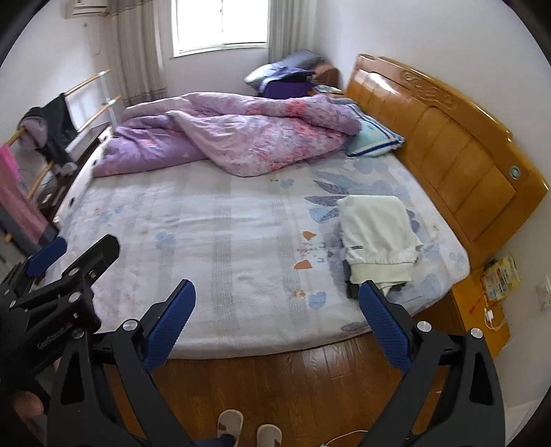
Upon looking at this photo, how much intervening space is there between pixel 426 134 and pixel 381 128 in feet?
1.08

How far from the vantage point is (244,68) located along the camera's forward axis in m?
2.46

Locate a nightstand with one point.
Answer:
(478, 309)

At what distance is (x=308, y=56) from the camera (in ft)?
6.73

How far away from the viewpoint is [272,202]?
85.6 cm

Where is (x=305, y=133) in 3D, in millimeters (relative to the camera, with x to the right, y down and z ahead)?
(148, -443, 974)

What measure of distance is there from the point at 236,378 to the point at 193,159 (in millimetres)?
1112

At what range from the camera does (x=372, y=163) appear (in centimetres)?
108.1

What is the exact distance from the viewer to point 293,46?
2.24 metres

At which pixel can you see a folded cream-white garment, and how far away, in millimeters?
(377, 234), 639 millimeters

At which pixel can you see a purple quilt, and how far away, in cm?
(234, 134), 97.0 cm

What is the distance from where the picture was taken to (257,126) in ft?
3.27

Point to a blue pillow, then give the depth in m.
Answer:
(373,138), 1.089 m

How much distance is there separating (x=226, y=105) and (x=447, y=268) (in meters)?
1.51

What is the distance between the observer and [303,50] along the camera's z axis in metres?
2.21

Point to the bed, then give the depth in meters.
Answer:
(223, 241), 0.724 meters

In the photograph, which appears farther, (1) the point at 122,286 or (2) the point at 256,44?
(2) the point at 256,44

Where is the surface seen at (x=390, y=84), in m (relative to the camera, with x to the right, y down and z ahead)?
(0.785, -0.950, 1.058)

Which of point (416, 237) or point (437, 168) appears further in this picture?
point (437, 168)

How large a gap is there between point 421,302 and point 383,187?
1.943ft

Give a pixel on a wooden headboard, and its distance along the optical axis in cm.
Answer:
(447, 138), 72.6 cm

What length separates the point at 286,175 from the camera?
97.6 cm
